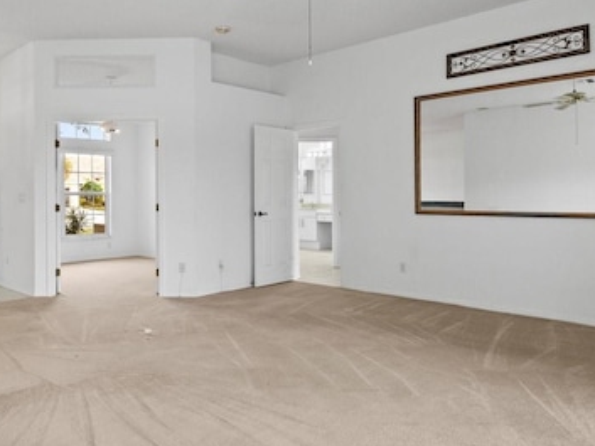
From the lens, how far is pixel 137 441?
2.64m

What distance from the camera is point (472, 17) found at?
585cm

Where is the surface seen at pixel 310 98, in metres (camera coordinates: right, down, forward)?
(0.15, -1.65, 7.34)

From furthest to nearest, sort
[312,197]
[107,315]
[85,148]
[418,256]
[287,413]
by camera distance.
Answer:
1. [312,197]
2. [85,148]
3. [418,256]
4. [107,315]
5. [287,413]

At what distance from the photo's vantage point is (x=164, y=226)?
6.27 metres

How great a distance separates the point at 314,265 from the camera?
9.07 meters

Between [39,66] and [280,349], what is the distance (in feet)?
13.9

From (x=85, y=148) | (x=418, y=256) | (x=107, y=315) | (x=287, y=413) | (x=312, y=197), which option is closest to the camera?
(x=287, y=413)

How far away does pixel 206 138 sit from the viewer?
21.0 ft

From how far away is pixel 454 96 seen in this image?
6057 millimetres

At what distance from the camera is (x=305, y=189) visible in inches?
469

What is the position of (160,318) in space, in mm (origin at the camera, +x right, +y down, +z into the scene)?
(-1288, 892, 5174)

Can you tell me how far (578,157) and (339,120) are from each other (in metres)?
2.67

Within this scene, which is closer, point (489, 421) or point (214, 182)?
point (489, 421)

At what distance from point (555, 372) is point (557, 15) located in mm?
3257

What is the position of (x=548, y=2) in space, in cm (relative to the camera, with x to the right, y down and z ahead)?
(228, -205, 539)

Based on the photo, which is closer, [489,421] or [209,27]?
[489,421]

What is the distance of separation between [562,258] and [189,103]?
4023mm

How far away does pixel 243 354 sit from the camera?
13.5ft

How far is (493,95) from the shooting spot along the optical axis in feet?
19.2

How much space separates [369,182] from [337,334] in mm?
2463

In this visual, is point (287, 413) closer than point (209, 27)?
Yes

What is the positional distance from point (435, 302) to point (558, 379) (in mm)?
2428
